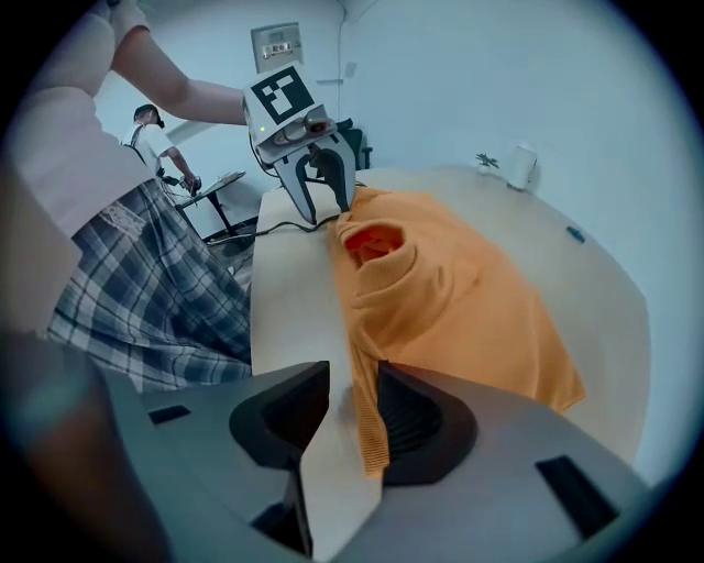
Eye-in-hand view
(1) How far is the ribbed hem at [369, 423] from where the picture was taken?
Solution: Roughly 11.2 cm
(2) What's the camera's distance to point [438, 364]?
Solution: Roughly 12.3 cm
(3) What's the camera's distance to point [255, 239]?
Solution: Roughly 29.0 cm
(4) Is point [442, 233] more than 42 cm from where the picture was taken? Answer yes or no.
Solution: No
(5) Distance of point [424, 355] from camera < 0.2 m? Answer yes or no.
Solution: Yes
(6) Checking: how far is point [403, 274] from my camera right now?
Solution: Roughly 13.1 cm
